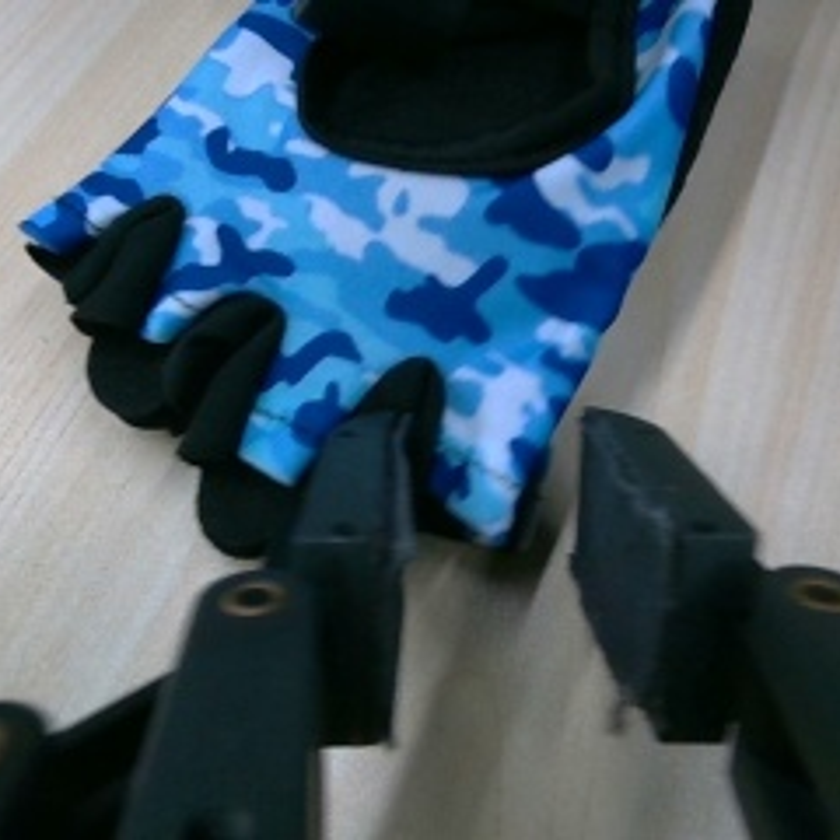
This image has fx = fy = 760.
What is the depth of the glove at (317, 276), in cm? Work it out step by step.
Real size ~ 9.0 cm
Edge pixels: (54, 276), (631, 276)
Apparent size = 631 - 54 = 577 px
Depth = focal length * real size / apparent size = 760 * 9.0 / 577 = 11.9 cm
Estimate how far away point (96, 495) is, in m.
0.122
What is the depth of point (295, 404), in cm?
10.3
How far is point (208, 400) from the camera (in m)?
0.108
